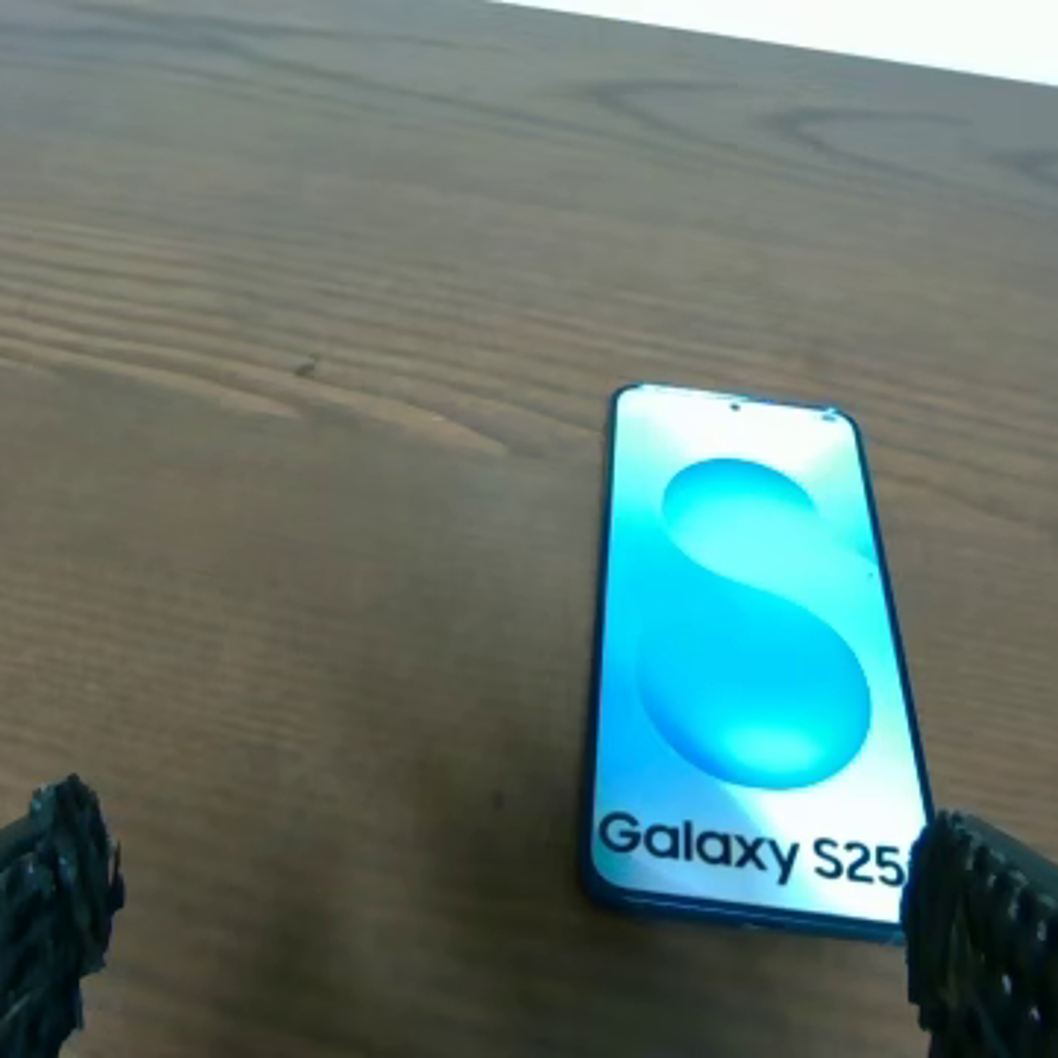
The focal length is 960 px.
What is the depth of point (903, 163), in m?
0.421
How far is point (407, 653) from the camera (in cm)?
22.9
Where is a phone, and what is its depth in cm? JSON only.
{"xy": [759, 803], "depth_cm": 20.0}
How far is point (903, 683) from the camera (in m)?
0.223
